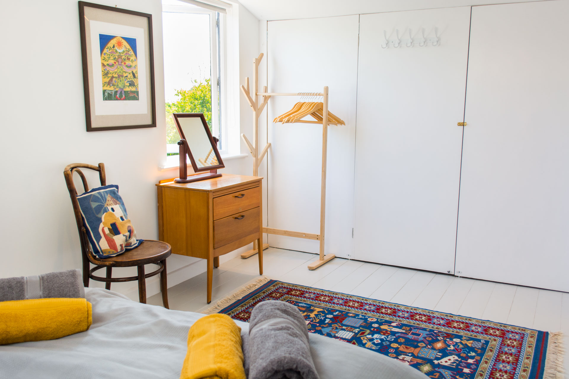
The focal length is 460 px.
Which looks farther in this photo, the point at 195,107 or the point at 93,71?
the point at 195,107

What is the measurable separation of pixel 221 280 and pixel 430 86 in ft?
6.72

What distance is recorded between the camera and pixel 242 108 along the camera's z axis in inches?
147

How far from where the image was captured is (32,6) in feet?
6.88

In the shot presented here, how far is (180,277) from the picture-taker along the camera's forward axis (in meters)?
3.22

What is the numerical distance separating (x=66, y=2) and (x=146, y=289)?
170 cm

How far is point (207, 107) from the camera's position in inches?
140

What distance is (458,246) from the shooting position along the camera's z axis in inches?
132

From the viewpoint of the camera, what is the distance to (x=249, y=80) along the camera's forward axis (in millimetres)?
3807

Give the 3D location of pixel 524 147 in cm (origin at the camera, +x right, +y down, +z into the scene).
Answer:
(163, -29, 308)

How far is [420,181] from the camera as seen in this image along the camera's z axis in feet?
11.2

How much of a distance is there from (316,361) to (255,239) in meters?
2.17

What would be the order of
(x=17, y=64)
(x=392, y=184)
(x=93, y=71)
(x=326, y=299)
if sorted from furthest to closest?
(x=392, y=184) → (x=326, y=299) → (x=93, y=71) → (x=17, y=64)

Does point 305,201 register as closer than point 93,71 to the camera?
No

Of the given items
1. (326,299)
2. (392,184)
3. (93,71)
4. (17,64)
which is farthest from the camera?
(392,184)

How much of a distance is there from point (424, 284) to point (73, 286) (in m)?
2.41

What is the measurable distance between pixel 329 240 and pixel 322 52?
153cm

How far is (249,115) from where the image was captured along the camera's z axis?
3.83 meters

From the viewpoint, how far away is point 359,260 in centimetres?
371

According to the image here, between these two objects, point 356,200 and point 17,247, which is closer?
point 17,247

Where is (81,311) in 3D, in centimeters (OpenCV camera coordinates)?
(-63, 37, 140)

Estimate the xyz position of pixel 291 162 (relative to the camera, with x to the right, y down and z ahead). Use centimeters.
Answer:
(6, -23, 385)

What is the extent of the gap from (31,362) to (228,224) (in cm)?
175
